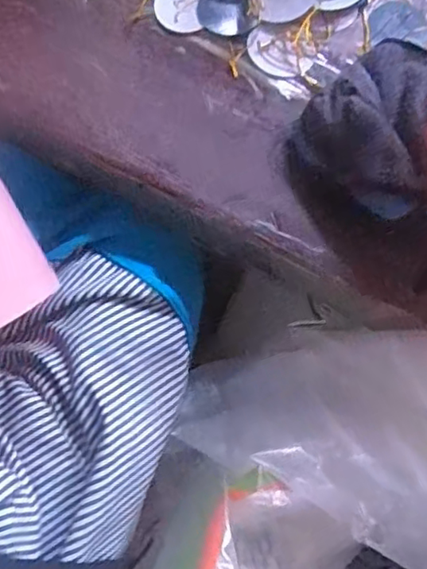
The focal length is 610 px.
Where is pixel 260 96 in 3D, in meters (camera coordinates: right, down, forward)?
(0.036, -0.146, 0.471)

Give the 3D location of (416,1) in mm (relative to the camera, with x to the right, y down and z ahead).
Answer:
(168, -236, 508)

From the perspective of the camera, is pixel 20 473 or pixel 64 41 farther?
pixel 64 41

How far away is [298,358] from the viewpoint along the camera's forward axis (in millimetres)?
458

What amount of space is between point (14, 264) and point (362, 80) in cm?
26.7

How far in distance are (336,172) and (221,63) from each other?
13.1 cm

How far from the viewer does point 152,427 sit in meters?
0.469

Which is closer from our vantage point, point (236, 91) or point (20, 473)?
point (20, 473)

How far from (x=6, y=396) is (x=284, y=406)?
204mm

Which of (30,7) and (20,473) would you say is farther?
(30,7)

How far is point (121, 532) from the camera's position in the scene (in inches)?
17.20

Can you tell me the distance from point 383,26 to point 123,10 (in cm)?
21.0

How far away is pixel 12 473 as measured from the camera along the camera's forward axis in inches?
16.74

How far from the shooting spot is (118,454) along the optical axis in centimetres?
45.6

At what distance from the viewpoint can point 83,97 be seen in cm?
46.1

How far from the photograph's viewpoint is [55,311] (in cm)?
46.6

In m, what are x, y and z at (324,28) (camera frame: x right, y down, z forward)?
(0.088, -0.204, 0.484)

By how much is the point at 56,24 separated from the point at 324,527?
1.471 ft

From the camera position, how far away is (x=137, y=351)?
474mm

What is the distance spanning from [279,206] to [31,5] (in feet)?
0.844

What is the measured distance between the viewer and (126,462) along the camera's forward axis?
0.455m
